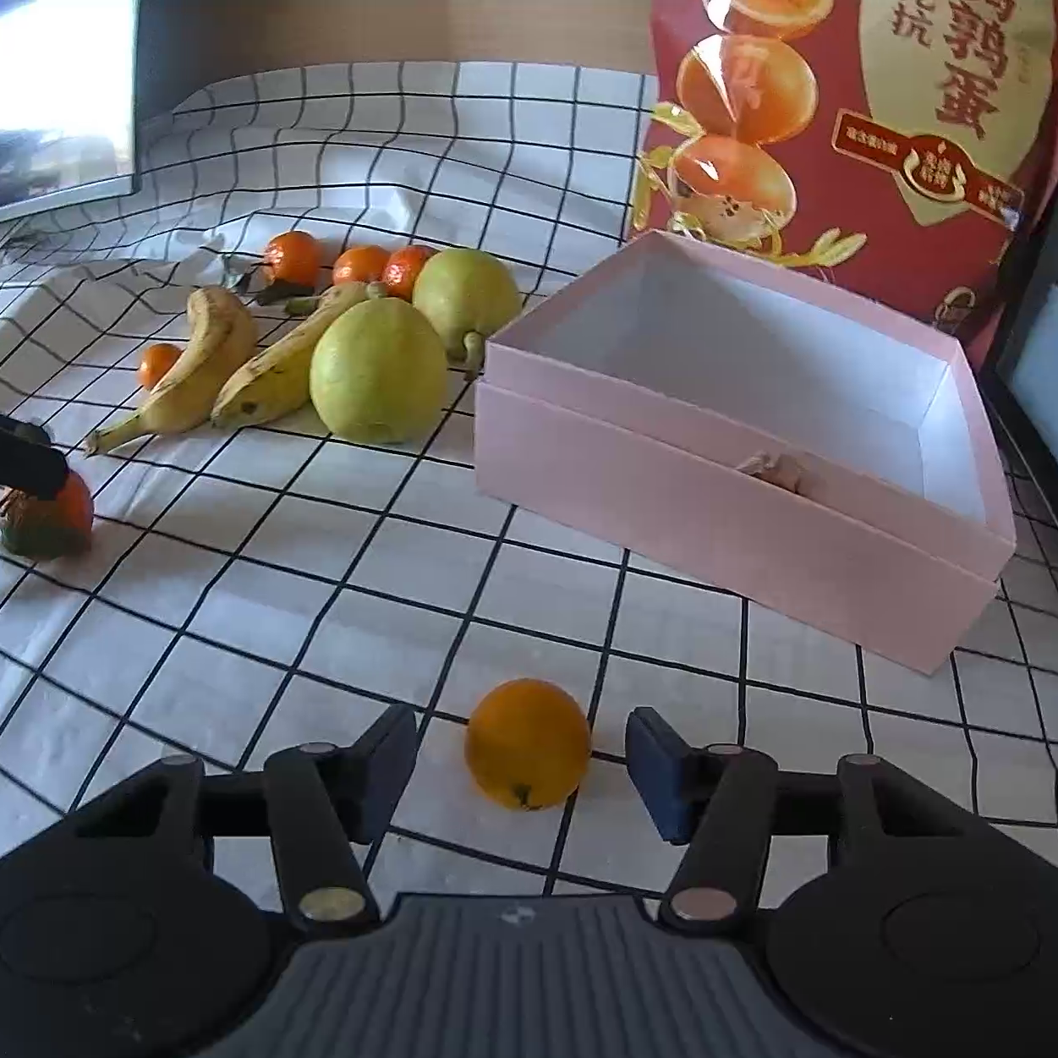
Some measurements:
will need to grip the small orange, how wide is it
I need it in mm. 32 mm
